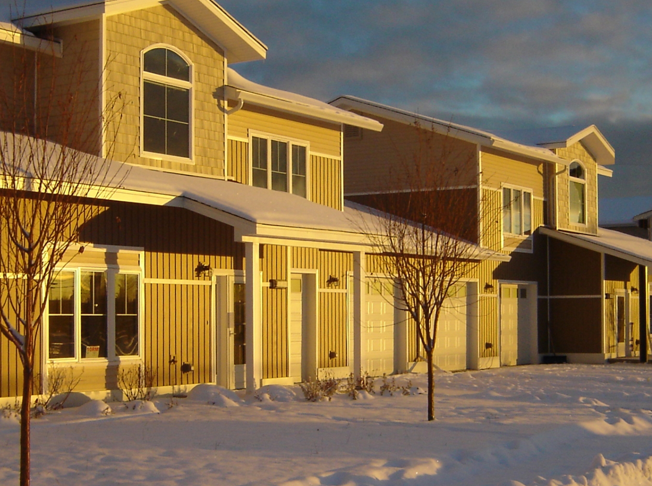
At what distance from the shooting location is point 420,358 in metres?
23.5

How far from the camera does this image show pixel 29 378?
26.2 ft

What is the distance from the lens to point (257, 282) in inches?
622

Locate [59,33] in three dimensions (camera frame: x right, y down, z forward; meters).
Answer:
(-4.81, -3.77, 17.08)

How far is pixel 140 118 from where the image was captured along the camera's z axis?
17.0 m

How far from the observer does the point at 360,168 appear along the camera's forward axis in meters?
26.9

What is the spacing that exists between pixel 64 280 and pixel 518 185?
1645 cm

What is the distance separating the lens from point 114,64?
54.5ft

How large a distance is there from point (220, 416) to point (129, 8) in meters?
7.88

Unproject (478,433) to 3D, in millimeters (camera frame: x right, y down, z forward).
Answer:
(1977, 2457, 12034)

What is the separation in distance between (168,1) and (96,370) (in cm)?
707

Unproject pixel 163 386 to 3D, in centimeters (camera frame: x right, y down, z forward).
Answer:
(-285, 251, 1631)

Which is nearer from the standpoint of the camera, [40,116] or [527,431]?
[527,431]

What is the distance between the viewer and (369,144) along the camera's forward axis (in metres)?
26.8

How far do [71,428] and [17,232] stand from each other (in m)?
2.64

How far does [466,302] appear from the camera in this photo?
2548 centimetres

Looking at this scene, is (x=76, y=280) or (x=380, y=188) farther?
(x=380, y=188)

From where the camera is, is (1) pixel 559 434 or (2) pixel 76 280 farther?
(2) pixel 76 280

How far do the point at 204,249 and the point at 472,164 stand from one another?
34.6 ft

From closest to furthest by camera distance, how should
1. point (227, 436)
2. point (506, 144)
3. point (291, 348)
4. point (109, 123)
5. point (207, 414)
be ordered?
1. point (227, 436)
2. point (207, 414)
3. point (109, 123)
4. point (291, 348)
5. point (506, 144)

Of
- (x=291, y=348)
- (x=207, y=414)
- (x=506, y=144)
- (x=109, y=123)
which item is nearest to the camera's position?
(x=207, y=414)

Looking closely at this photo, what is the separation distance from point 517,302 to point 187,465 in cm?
2006

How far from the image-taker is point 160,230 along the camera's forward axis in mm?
16347
